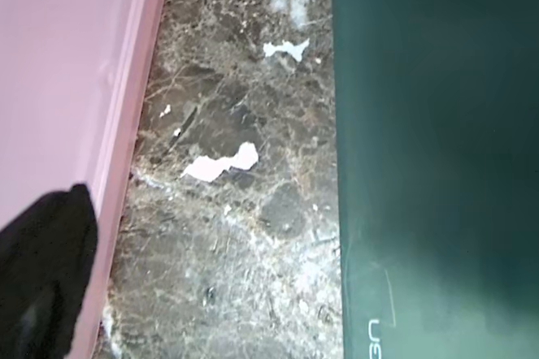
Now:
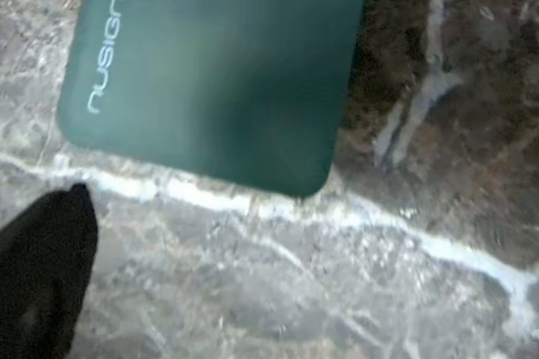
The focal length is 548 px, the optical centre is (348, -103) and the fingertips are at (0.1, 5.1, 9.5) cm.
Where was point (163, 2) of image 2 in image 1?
[412, 317]
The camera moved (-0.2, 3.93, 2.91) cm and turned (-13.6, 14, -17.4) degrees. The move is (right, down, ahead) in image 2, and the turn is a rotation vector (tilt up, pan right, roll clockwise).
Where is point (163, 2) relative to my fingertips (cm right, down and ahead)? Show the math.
In image 1: (412, 317)
Lens distortion: small, but non-square pixels can throw off triangulation
Estimated depth ≈ 13.2 cm
Right of the camera = (x − centre x) × depth / focal length = (163 − 348) × 13.2 / 548 = -4.5 cm
Down from the camera = (y − centre y) × depth / focal length = (2 − (-103)) × 13.2 / 548 = 2.5 cm
From the fingertips = (right, down, depth) − fingertips = (-4.5, 2.5, 13.2) − (0.1, 5.1, 9.5) = (-4.6, -2.6, 3.7) cm
Is that point where the fingertips would close? no
